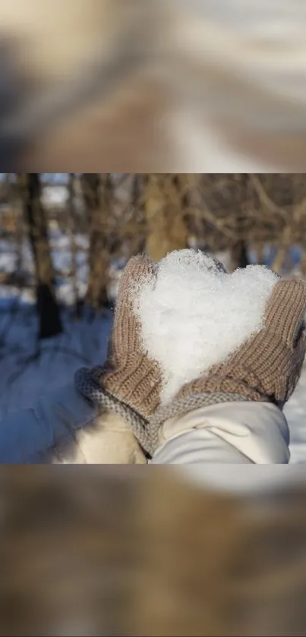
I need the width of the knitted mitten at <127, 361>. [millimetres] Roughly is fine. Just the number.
89
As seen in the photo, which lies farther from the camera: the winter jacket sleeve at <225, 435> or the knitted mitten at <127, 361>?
knitted mitten
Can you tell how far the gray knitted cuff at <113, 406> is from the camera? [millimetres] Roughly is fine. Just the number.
1124
